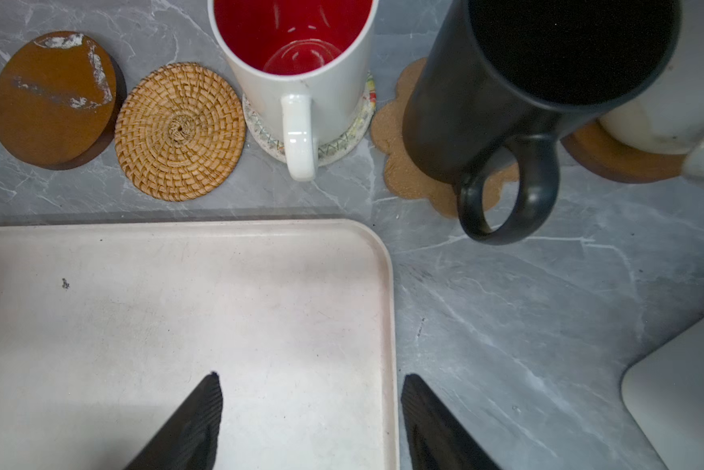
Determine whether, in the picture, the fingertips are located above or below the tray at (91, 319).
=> below
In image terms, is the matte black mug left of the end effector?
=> no
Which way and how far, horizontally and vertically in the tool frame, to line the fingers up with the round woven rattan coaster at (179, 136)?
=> left: 10.7cm, up: 5.5cm
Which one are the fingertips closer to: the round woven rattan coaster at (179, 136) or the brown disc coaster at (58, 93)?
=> the round woven rattan coaster
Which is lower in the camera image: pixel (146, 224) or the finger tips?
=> the finger tips
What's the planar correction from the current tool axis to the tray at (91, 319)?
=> left: 17.2cm, down: 6.2cm
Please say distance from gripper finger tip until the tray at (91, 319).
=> 20.8cm
